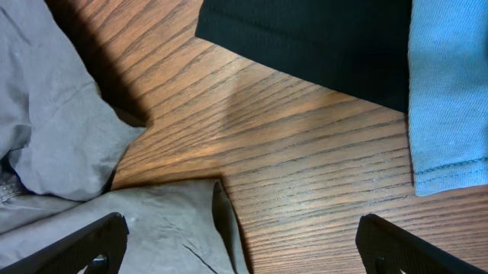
To land the fingertips on the grey fabric seen at x=175, y=243, translate the gripper 5.7 centimetres left, 10.1 centimetres down and 8.1 centimetres forward.
